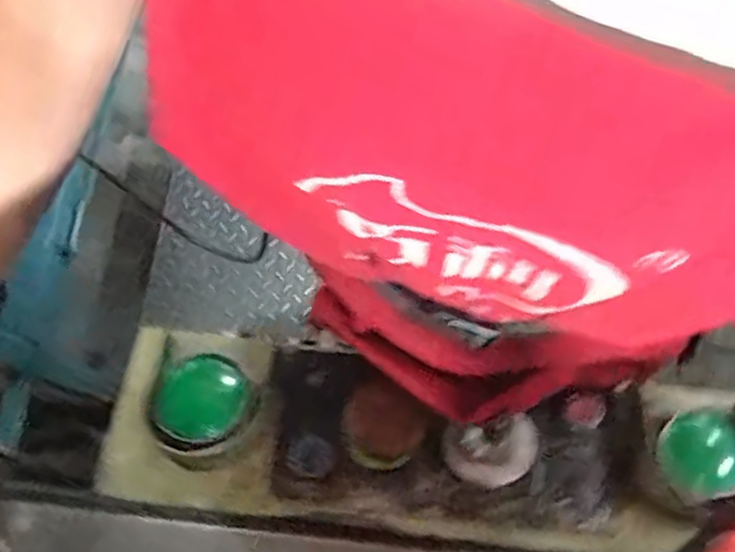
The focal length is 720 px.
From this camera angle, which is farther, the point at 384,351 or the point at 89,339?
the point at 89,339

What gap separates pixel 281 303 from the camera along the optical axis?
53.25 inches

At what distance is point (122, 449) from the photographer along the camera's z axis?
537mm

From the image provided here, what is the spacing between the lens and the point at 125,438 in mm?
541

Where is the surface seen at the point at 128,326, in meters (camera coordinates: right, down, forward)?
(-0.535, 0.114, 1.631)

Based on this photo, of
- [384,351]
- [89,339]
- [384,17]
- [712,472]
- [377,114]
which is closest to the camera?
[384,17]

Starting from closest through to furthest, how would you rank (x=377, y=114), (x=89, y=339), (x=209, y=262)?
1. (x=377, y=114)
2. (x=209, y=262)
3. (x=89, y=339)

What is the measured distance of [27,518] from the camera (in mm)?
516

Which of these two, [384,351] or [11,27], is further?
[384,351]

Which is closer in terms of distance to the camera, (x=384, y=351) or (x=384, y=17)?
(x=384, y=17)

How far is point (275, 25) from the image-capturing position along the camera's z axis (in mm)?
235

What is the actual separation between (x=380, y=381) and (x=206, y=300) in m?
0.866

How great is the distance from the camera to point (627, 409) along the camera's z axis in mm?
553

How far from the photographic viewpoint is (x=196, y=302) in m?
1.342

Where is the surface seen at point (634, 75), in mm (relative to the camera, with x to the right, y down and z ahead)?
(77, -58, 210)

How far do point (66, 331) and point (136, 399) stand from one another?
1024 millimetres

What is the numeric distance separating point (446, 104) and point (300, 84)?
0.049 meters

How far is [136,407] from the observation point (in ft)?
1.812

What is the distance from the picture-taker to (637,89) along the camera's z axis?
213mm

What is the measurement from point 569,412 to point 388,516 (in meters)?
0.160

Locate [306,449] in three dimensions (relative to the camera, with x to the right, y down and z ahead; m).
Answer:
(-0.044, 0.126, 0.524)

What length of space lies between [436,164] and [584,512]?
1.212 feet

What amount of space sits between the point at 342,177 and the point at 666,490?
38.9cm
